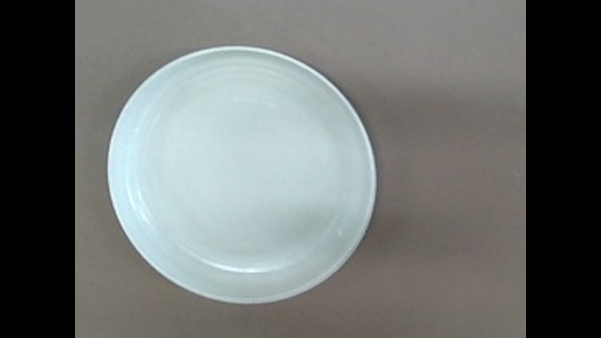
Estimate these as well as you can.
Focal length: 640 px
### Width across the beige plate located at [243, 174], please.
The beige plate located at [243, 174] has a width of 19.9 centimeters.

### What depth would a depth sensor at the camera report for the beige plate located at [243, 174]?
The beige plate located at [243, 174] appears at a camera distance of 49.3 centimeters.

